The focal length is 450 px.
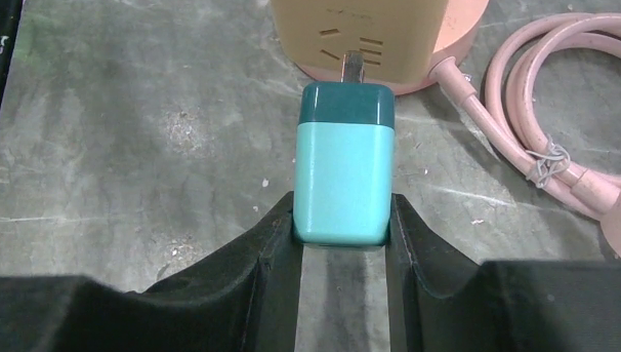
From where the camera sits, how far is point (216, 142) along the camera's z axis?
0.657 feet

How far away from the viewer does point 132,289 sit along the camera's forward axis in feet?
0.603

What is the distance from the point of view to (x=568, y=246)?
0.172 metres

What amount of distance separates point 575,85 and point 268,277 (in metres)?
0.181

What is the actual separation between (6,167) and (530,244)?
0.222 metres

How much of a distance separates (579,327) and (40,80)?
24.2 cm

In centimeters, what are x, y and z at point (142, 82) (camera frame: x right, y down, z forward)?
(-7.6, -4.3, 21.3)

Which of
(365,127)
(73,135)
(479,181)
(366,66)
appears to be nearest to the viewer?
(365,127)

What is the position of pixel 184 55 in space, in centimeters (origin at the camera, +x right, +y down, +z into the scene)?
(-5.9, -5.7, 21.6)

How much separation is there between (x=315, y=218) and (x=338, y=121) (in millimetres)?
26

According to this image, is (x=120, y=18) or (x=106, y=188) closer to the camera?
(x=106, y=188)

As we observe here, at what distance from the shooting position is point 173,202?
0.194 metres

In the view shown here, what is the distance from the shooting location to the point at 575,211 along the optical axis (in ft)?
0.576

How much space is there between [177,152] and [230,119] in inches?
1.03

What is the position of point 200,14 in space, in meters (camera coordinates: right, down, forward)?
(-0.054, -0.079, 0.222)

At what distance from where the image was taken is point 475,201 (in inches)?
7.13

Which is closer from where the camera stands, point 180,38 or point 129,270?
point 129,270

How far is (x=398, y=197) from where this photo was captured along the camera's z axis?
13.9 cm

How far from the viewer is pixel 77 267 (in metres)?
0.189

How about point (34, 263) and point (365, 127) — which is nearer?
point (365, 127)

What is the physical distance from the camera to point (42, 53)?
222 millimetres

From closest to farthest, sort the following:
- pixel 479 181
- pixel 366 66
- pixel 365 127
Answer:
1. pixel 365 127
2. pixel 366 66
3. pixel 479 181

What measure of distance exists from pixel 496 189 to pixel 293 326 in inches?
4.43
